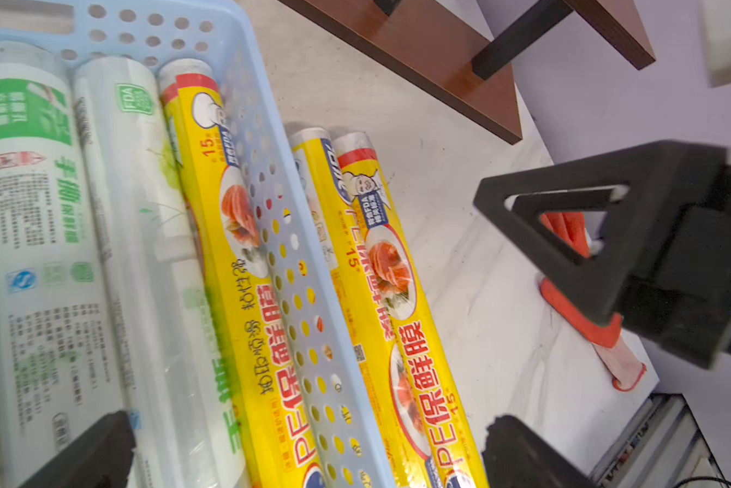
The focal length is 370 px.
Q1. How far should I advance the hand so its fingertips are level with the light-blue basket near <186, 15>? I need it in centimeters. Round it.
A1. 18 centimeters

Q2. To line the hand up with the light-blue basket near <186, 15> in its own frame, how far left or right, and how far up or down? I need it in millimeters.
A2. left: 76 millimeters and up: 95 millimeters

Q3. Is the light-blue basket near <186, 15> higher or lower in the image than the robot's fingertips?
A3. higher

